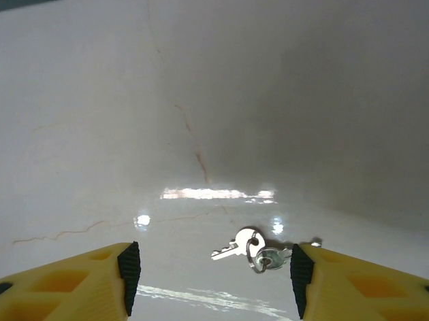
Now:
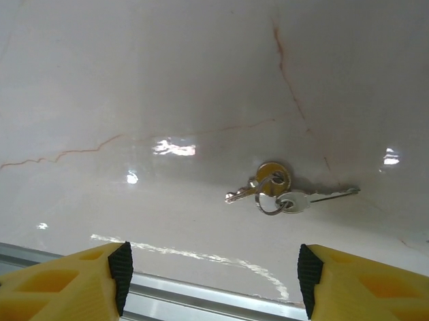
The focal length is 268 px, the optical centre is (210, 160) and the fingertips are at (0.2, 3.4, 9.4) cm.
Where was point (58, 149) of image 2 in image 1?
[57, 229]
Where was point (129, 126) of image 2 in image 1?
[108, 215]
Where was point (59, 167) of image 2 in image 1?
[58, 244]
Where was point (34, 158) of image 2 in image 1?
[39, 236]
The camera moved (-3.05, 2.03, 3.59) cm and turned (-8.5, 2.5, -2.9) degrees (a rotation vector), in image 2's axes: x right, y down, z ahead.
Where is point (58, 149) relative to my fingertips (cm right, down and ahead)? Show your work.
In image 1: (57, 229)
Lens distortion: small
With the camera's turn undone = (57, 229) rotated by (8.5, -2.5, 2.9) degrees = (43, 181)
Disparity in y = 181 - 149 = 32 px
Pixels from centre = 181 - 160 = 21 px
Depth = (focal length · move down - pixels from centre · move ahead) / disparity = (268 · 2.03 - 21 · 3.59) / 32 = (544.04 - 75.39) / 32 = 468.65 / 32 = 14.6 cm
Right of the camera = (x - centre x) · depth / focal length = (58 - 210) · 14.6 / 268 = -8.3 cm
Down from the camera = (y - centre y) · depth / focal length = (149 - 160) · 14.6 / 268 = -0.6 cm
From the fingertips = (right, down, depth) - fingertips = (-8.3, -0.6, 14.6) - (0.2, 3.4, 9.4) = (-8.5, -4.0, 5.2) cm
Between the fingers? no
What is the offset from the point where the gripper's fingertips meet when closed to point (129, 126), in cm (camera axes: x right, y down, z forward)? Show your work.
In image 1: (108, 215)
Lens distortion: small
With the camera's turn undone = (108, 215) rotated by (8.5, -2.5, 2.9) degrees = (95, 170)
Disparity in y = 170 - 126 = 44 px
Pixels from centre = 170 - 160 = 10 px
Depth = (focal length · move down - pixels from centre · move ahead) / disparity = (268 · 2.03 - 10 · 3.59) / 44 = (544.04 - 35.9) / 44 = 508.14 / 44 = 11.5 cm
Right of the camera = (x - centre x) · depth / focal length = (129 - 210) · 11.5 / 268 = -3.5 cm
Down from the camera = (y - centre y) · depth / focal length = (126 - 160) · 11.5 / 268 = -1.5 cm
From the fingertips = (right, down, depth) - fingertips = (-3.5, -1.5, 11.5) - (0.2, 3.4, 9.4) = (-3.7, -4.9, 2.1) cm
Between the fingers? no
